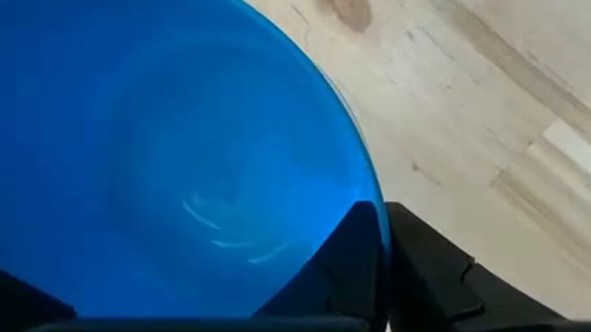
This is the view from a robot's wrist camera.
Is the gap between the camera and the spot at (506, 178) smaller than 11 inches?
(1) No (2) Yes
2
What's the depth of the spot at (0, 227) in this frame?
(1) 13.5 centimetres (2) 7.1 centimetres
1
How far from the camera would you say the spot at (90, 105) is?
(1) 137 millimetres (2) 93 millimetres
1
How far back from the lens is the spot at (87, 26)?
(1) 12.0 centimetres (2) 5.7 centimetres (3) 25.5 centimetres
1
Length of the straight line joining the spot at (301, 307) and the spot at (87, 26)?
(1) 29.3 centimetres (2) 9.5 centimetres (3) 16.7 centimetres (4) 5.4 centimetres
2
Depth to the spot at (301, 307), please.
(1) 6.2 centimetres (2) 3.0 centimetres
1
